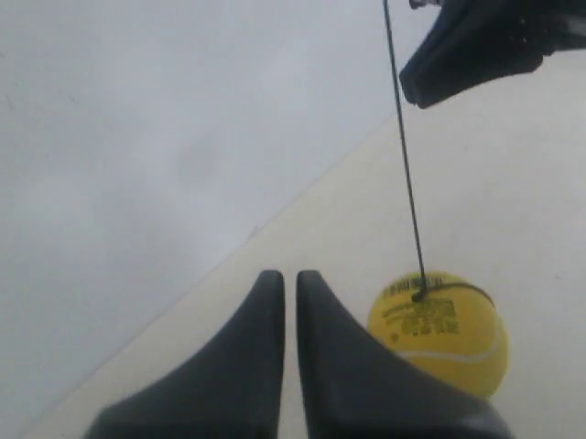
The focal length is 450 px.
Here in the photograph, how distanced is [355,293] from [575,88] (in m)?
0.498

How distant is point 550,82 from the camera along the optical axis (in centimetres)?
72.1

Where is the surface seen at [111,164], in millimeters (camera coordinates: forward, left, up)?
(423, 168, 33)

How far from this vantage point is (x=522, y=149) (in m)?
0.594

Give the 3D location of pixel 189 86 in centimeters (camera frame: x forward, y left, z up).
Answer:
(46.5, 10.5, 11.6)

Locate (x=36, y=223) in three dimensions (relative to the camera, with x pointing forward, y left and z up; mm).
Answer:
(388, 218, -21)

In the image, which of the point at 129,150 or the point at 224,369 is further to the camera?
the point at 129,150

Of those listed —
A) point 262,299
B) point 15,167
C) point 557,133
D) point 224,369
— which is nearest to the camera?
point 224,369

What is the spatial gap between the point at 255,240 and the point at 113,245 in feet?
0.626

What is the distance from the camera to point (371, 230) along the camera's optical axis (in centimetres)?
54.3

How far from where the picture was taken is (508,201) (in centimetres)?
51.8

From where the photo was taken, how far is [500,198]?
1.726ft

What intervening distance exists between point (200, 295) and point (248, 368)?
0.484m

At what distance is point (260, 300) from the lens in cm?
9.7

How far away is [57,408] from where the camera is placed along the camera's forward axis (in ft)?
1.491

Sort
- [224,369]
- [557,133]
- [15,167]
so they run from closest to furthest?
1. [224,369]
2. [15,167]
3. [557,133]

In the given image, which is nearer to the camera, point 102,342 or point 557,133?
point 102,342

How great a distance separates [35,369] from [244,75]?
14.37 inches

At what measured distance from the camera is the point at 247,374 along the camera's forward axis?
0.067 metres

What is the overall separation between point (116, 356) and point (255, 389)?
0.489m

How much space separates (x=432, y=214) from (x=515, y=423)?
25.4 centimetres

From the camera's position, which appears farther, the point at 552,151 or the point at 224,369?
the point at 552,151

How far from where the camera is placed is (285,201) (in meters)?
0.632
